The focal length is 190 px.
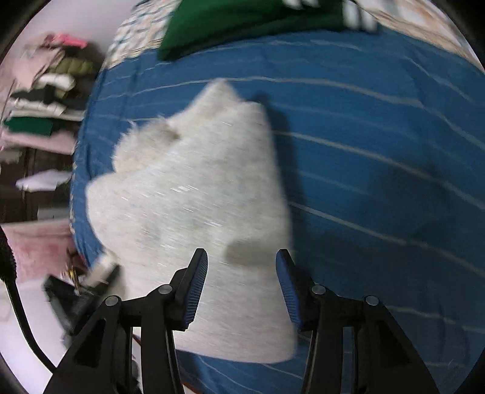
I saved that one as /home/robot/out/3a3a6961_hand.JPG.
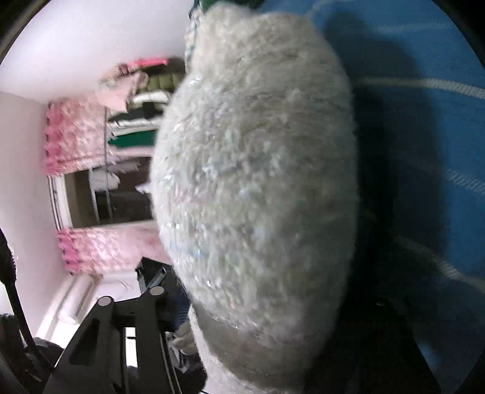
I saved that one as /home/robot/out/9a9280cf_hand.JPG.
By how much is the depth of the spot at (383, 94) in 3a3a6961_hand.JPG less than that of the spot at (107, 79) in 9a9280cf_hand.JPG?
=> 1244 millimetres.
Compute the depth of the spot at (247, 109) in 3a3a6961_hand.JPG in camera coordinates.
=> 180 millimetres.
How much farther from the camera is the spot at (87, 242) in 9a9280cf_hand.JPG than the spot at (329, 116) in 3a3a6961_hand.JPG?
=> 2212 millimetres.
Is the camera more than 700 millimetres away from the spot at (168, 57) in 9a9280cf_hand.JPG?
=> Yep.
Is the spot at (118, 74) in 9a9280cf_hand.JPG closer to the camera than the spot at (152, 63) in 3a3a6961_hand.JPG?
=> Nope.
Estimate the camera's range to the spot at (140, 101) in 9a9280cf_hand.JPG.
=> 1511 millimetres.
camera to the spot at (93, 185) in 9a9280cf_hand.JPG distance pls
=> 3083 millimetres.
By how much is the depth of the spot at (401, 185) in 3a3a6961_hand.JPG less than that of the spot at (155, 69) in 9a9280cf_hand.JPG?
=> 1463 millimetres.
